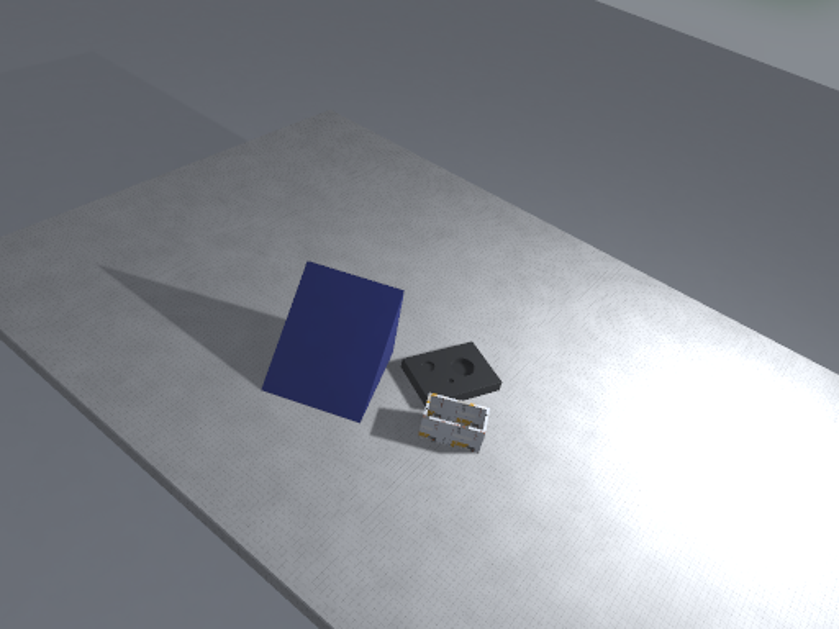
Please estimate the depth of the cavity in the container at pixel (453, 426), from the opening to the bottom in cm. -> 4.4cm
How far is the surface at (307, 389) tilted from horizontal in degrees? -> 40 deg
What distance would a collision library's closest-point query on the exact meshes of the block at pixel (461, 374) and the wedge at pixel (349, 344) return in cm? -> 2.2cm
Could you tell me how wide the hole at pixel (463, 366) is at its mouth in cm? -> 3.9cm
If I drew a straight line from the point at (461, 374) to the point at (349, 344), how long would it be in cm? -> 19.6cm
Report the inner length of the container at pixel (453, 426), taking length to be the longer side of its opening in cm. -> 8.4cm
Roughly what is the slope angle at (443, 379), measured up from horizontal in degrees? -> 2 deg
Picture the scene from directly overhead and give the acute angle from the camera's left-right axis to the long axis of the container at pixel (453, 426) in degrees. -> 12 deg
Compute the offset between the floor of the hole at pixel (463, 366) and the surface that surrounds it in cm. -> 1.2cm
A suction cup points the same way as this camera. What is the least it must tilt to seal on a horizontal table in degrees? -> 49 deg
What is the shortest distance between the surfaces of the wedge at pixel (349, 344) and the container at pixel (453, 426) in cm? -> 8.4cm
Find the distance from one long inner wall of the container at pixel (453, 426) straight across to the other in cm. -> 4.1cm
